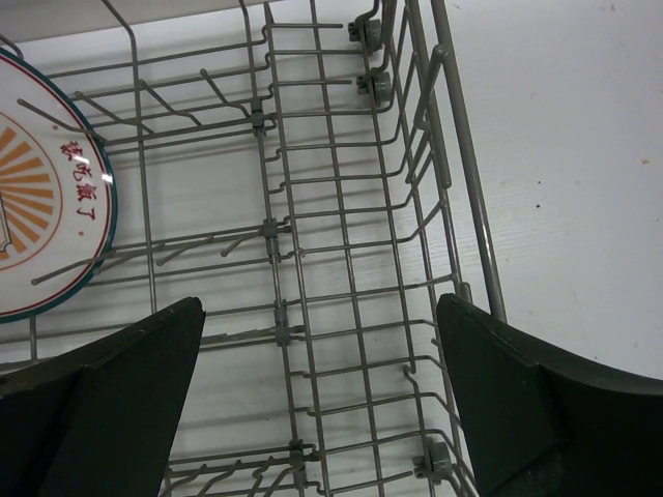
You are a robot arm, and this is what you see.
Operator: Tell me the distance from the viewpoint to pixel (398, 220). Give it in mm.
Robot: 378 millimeters
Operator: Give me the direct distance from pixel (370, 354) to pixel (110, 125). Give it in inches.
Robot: 13 inches
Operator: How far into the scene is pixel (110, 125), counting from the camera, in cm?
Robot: 39 centimeters
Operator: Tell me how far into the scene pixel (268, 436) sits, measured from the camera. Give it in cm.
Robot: 36 centimeters
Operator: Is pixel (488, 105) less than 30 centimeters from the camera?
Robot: nope
